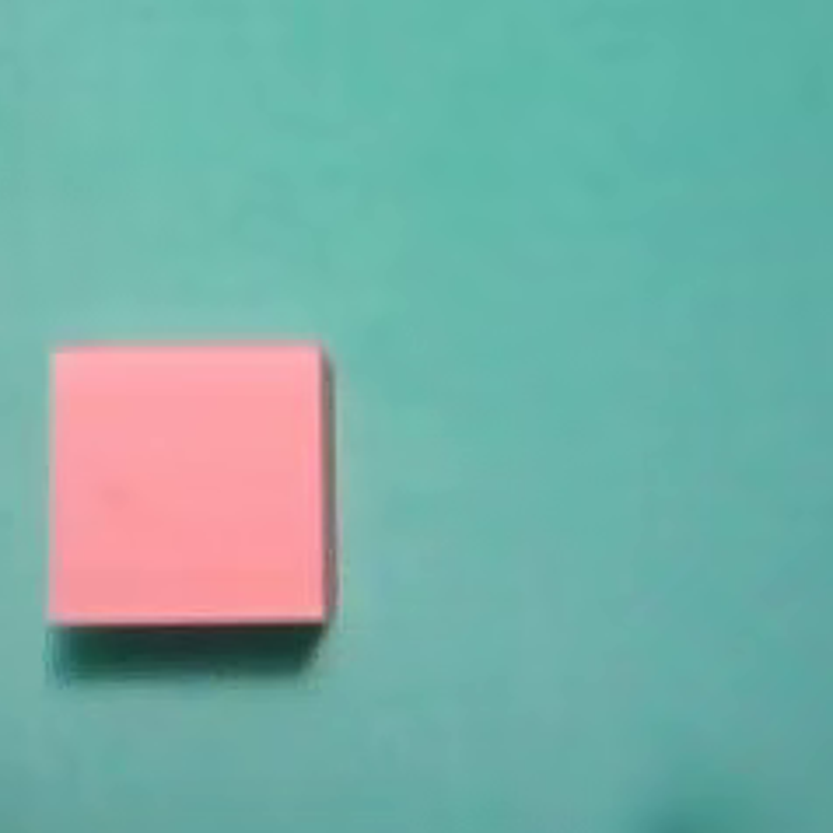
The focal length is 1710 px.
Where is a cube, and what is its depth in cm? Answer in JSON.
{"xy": [183, 446], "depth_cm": 19.3}
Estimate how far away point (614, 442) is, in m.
0.22
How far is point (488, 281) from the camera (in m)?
0.23
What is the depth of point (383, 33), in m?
0.24
